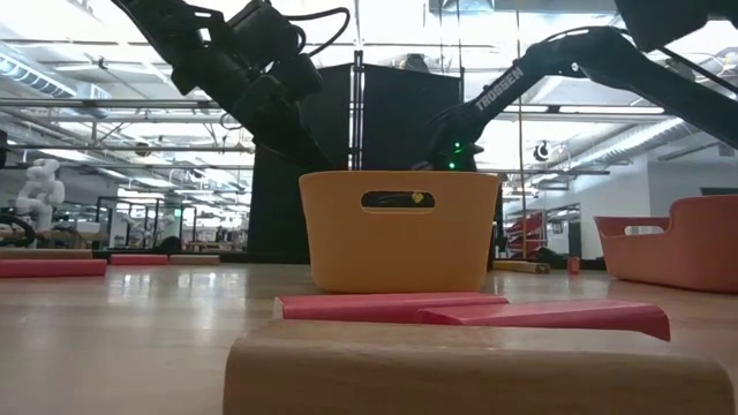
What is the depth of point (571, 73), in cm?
58.9
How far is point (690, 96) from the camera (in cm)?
44.6
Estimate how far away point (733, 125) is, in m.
0.416
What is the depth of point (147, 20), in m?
0.414
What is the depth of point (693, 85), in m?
0.444
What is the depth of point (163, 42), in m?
0.418
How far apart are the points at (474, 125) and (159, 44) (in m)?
0.475
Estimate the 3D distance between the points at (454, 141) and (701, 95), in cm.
32.4
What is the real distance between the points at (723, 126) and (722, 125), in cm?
0.2
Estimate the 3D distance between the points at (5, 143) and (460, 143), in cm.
62.4
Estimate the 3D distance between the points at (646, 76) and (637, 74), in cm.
1.1
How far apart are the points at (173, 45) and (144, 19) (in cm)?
3.8
